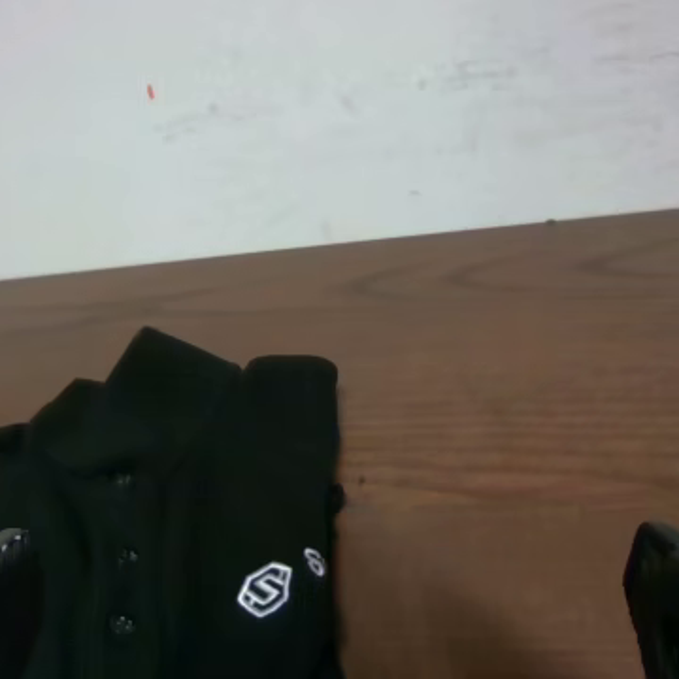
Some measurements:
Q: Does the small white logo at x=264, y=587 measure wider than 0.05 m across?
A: no
